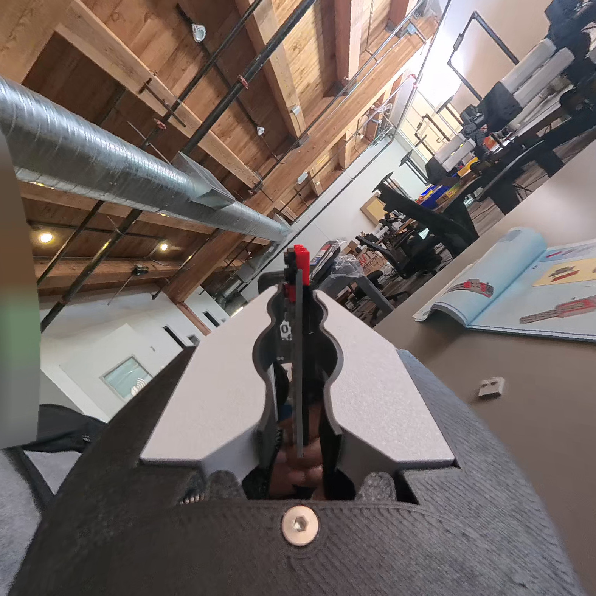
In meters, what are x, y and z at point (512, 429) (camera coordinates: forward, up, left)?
(0.185, -0.084, -0.135)

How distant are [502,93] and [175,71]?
3.231m

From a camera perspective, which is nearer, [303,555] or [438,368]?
[303,555]

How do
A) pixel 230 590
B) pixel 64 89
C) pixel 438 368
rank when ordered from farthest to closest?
pixel 64 89
pixel 438 368
pixel 230 590

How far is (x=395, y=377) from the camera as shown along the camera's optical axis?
0.274ft

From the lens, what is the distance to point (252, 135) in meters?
4.907

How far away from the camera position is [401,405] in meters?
0.075

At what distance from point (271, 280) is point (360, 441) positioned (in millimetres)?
244

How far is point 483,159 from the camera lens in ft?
5.276

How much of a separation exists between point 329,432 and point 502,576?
0.038 metres

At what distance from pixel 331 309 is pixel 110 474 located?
0.266 ft

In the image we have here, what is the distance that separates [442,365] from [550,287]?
0.118m

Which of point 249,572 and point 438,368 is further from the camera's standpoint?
point 438,368

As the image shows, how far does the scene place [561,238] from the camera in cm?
33.6

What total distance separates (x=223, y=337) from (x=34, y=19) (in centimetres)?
238.8

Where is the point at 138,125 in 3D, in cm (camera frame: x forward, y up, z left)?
(325.0, 173.1, 161.8)

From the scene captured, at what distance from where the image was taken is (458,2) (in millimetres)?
4618

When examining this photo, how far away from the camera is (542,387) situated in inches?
7.64

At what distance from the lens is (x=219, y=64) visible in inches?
134.24

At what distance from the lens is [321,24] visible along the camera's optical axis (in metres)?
4.144

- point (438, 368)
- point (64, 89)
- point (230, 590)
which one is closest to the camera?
point (230, 590)

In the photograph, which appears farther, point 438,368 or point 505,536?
point 438,368

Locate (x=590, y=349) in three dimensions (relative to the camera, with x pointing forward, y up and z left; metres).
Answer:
(0.191, -0.034, -0.188)
